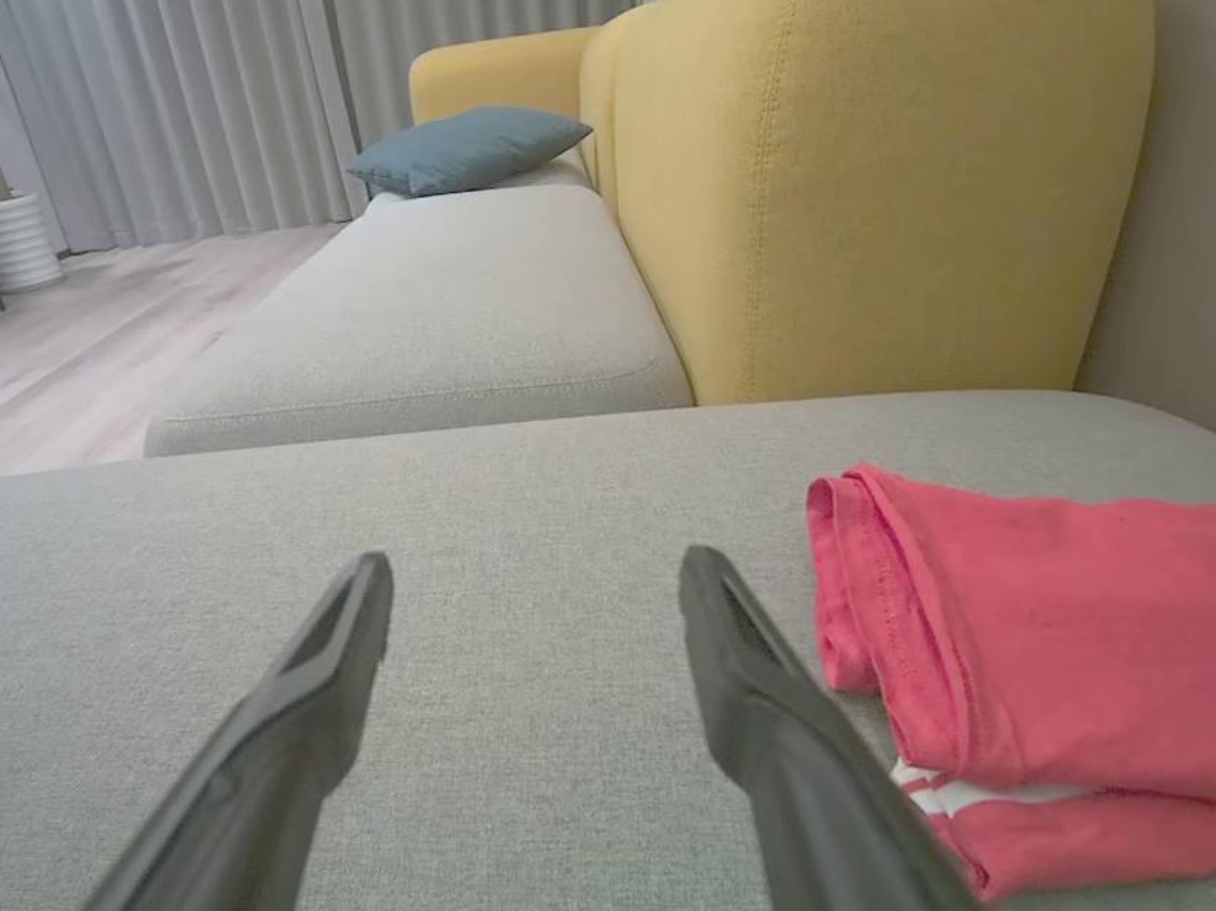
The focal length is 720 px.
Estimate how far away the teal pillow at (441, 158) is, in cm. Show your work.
True span ≈ 52.2 cm
Edge pixels: (366, 181), (572, 120)
Span in the image = √((572 - 366)² + (181 - 120)²) = 215 px
Depth = focal length × true span / span in the image = 720 × 52.2 / 215 = 174.8 cm
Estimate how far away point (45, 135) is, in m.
3.454
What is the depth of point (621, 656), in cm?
28.6
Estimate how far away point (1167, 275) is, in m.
0.507
